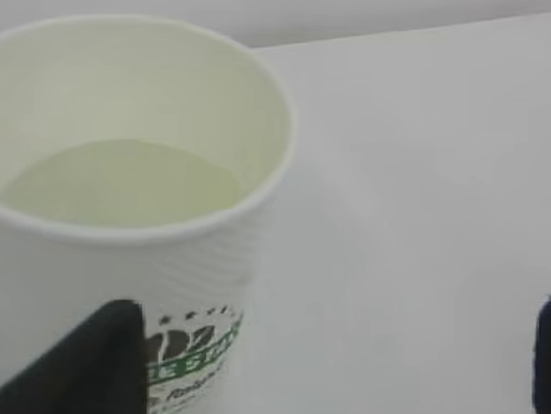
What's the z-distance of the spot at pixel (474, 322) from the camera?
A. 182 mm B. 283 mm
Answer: B.
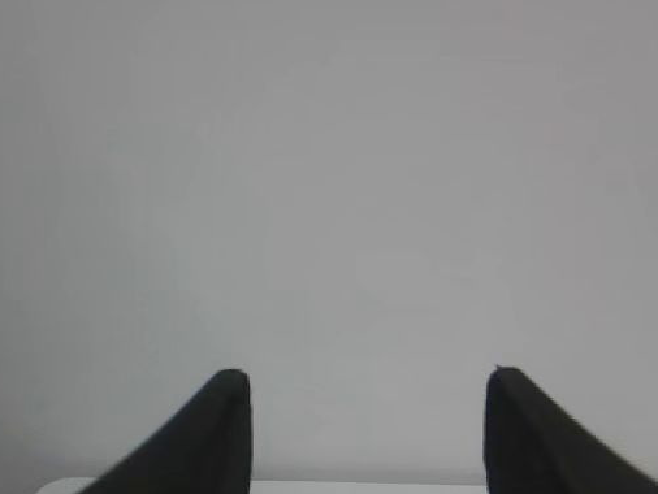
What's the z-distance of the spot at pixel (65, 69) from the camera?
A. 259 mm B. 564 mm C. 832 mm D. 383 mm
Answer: B.
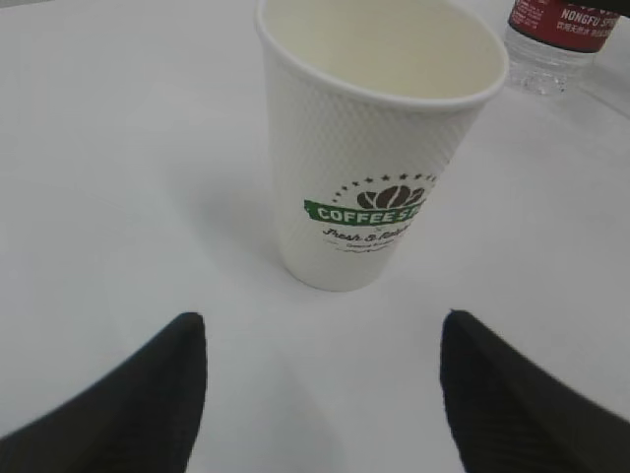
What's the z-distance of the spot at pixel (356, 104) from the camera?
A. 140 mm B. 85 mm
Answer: A.
